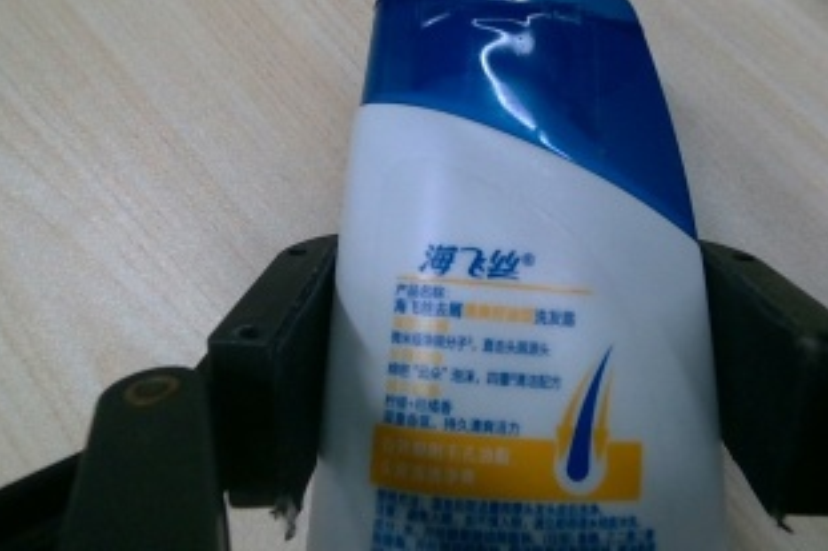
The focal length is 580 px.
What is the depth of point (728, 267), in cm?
7.8
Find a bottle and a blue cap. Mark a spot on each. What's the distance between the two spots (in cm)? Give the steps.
Bottle: at (520, 424), depth ≈ 7.4 cm
Blue cap: at (512, 51), depth ≈ 8.1 cm
Difference across the image ≈ 5.0 cm
Depth difference = 8.1 − 7.4 = 0.7 cm
Total distance = √(difference across the image² + depth difference²) = √(5.0² + 0.7²) = 5.0 cm
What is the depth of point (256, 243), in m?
0.112
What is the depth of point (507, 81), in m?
0.080
